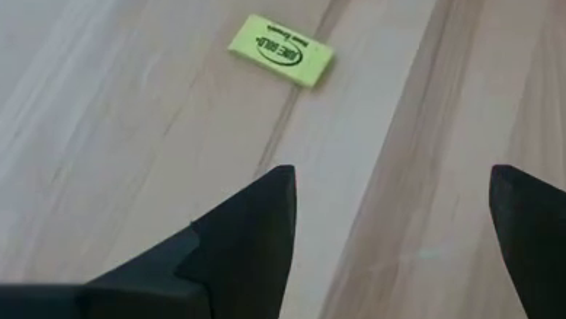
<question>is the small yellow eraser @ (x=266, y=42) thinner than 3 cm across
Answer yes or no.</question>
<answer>yes</answer>
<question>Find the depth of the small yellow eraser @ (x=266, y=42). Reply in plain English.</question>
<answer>The small yellow eraser @ (x=266, y=42) sits 21.4 cm from the camera.</answer>
